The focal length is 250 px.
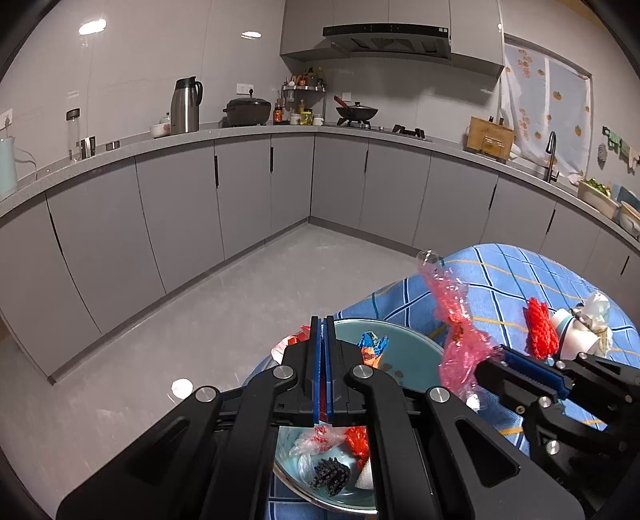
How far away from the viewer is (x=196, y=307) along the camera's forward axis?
1092 millimetres

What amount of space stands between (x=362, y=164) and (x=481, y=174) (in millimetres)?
771

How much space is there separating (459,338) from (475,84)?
6.933 feet

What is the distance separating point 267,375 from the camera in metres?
0.08

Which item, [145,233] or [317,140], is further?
[317,140]

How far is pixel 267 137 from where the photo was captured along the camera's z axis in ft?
4.06

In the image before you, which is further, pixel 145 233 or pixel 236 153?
pixel 236 153

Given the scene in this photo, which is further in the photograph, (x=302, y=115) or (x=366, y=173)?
(x=302, y=115)

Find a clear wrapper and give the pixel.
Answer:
[596, 308]

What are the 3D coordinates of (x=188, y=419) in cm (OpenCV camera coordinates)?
(-3.8, 4.5, 5.3)

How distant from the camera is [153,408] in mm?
620

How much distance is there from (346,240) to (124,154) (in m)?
1.50

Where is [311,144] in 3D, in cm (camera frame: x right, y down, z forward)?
(-6.4, -83.4, 160.3)

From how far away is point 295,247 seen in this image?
65.67 inches

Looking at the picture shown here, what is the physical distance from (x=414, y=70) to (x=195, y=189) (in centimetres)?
186.3

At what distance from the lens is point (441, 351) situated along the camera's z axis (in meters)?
0.25

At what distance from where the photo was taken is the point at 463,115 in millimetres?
1425

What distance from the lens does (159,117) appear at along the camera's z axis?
3.494 feet
